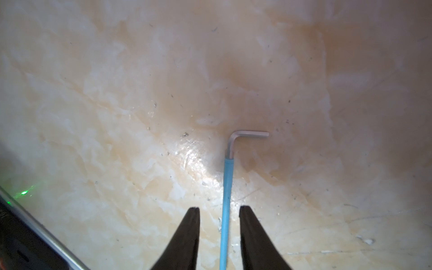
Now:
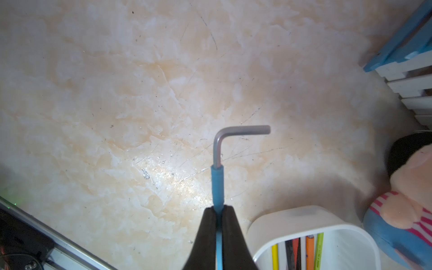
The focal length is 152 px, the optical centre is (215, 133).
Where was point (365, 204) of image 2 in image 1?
out of view
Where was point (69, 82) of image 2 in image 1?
[122, 29]
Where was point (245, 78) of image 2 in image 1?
out of view
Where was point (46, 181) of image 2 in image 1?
[64, 188]
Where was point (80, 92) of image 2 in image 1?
[139, 54]
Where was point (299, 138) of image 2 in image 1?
out of view
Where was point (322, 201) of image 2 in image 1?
out of view
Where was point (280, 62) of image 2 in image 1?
out of view
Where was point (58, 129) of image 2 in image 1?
[92, 114]
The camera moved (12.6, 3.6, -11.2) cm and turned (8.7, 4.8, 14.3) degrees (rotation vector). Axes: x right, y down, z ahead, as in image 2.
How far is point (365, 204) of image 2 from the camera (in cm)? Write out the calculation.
Match in image 1: out of view, so can't triangulate
Estimated depth ≈ 24.3 cm
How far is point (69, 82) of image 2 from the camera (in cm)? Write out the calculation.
Match in image 1: (122, 29)
Lens distortion: small, but non-square pixels can throw off triangulation
Estimated depth ≈ 22.2 cm
